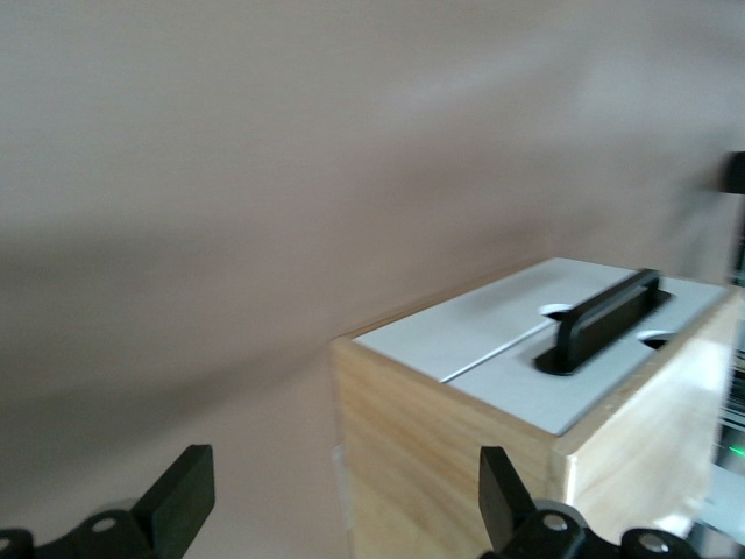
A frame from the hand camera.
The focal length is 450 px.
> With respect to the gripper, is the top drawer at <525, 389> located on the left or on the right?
For the top drawer at <525, 389>, it's right.
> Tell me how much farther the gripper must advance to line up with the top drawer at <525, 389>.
Looks like 125 mm.
